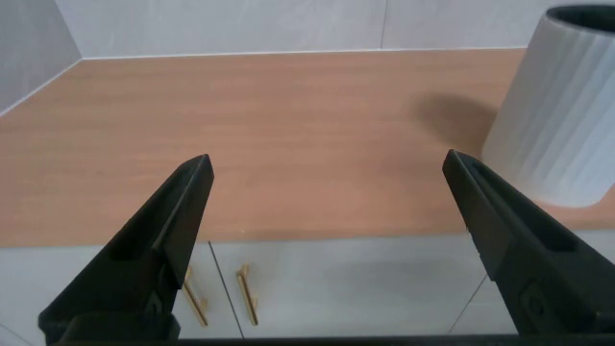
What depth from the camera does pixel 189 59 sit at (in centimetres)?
78.8

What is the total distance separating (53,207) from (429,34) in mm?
872

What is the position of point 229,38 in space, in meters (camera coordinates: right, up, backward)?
(-0.202, 0.352, -0.788)

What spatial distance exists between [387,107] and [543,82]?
274mm

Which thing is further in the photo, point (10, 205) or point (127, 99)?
point (127, 99)

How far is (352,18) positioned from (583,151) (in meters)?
0.604

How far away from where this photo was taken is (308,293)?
48.1 cm

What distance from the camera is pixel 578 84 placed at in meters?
0.313

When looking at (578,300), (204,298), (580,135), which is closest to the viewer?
(578,300)

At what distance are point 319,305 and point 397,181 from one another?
0.817 feet

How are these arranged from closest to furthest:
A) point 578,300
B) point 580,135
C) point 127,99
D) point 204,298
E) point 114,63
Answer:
point 578,300, point 580,135, point 204,298, point 127,99, point 114,63

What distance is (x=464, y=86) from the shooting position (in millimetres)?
666

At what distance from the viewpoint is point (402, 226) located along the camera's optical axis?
36.5 cm

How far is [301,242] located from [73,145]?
41.8 centimetres

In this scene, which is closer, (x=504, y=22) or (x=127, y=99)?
(x=127, y=99)

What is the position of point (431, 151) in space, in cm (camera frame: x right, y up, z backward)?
(19.2, 3.9, -47.7)

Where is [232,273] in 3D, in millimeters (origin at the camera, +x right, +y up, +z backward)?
(-105, -134, -425)

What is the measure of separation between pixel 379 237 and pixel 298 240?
0.096 m

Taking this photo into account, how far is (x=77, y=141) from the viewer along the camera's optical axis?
50.5 cm

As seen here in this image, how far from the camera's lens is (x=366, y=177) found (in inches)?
17.01

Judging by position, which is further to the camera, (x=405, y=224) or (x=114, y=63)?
(x=114, y=63)

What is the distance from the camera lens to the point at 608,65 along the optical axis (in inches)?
11.53

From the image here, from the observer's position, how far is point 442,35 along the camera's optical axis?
2.653 feet
